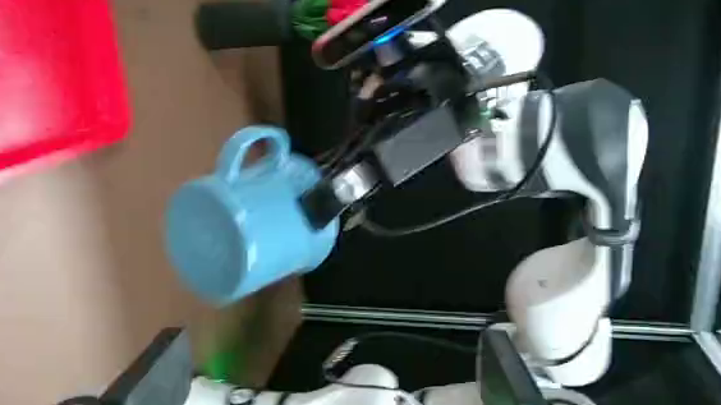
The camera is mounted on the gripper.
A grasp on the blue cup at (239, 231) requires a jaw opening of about eleven centimetres.
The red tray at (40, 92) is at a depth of sixty-one centimetres.
